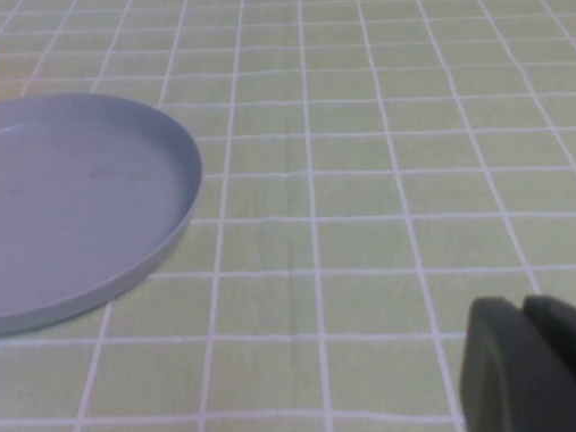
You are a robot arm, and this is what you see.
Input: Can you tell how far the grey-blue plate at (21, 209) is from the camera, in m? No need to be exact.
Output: 0.37 meters
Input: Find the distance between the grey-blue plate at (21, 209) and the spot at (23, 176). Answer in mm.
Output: 30 millimeters
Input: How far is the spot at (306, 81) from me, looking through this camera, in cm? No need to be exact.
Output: 47 centimeters
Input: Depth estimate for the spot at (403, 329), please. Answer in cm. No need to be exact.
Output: 31 centimeters
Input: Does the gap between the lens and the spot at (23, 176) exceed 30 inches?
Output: no
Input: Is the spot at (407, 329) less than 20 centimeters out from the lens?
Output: no
